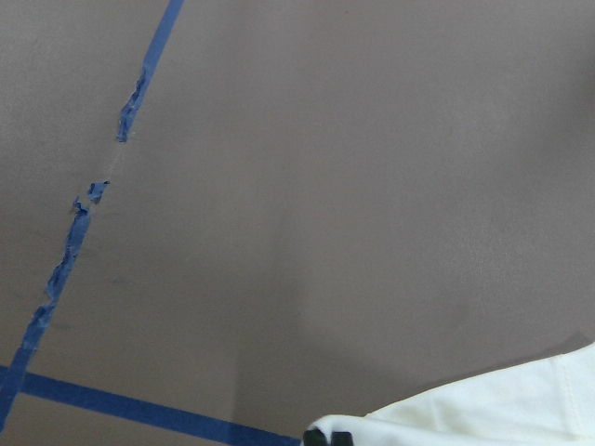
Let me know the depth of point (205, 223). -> 0.256m.
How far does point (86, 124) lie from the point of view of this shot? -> 0.275m.
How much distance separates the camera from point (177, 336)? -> 0.232m.
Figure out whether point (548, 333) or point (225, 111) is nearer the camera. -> Point (548, 333).
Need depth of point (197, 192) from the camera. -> 0.262m.
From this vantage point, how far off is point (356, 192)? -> 0.268m.
